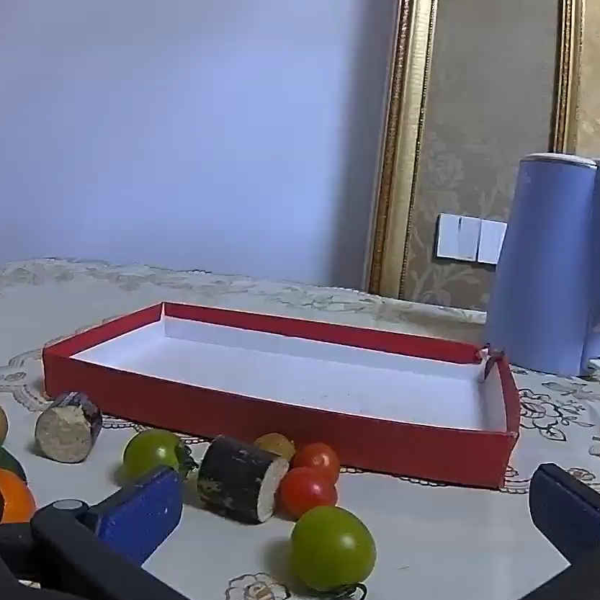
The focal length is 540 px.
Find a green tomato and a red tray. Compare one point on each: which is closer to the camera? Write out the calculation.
Green tomato: pixel (333, 545), depth ≈ 19.5 cm
Red tray: pixel (397, 402), depth ≈ 40.9 cm
Depths: 19.5 < 40.9
Answer: green tomato
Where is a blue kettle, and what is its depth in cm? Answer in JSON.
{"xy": [557, 305], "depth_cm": 52.9}
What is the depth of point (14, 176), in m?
1.058
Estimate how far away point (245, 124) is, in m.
1.082
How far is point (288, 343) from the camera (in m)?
0.486
